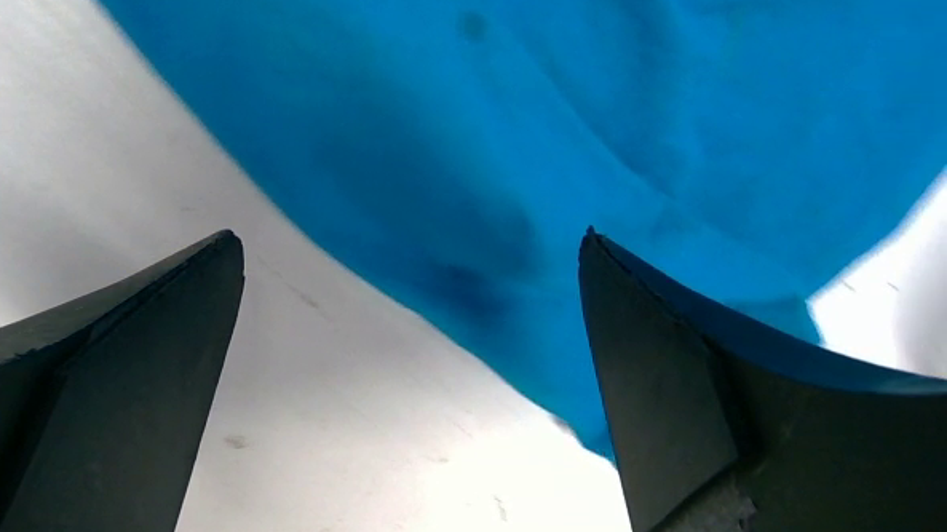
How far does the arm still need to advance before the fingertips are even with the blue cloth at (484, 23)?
approximately 59 mm

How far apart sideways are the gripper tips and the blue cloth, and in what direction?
right 19 mm

